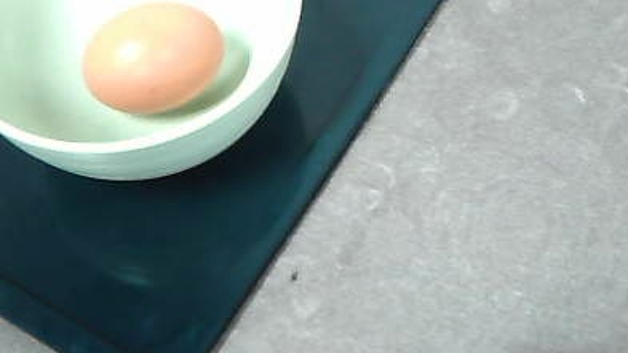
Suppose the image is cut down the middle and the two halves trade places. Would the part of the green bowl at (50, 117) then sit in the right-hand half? yes
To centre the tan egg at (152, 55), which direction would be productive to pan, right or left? left
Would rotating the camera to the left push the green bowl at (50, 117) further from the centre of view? no
